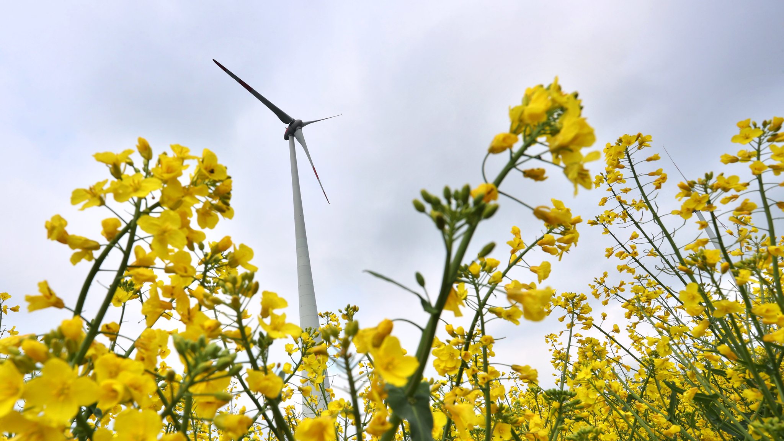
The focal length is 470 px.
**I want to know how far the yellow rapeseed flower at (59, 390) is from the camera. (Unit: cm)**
about 12.6 centimetres

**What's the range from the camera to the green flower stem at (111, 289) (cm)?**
about 13.5 centimetres

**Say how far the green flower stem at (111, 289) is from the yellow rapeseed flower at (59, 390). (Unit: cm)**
about 2.9 centimetres

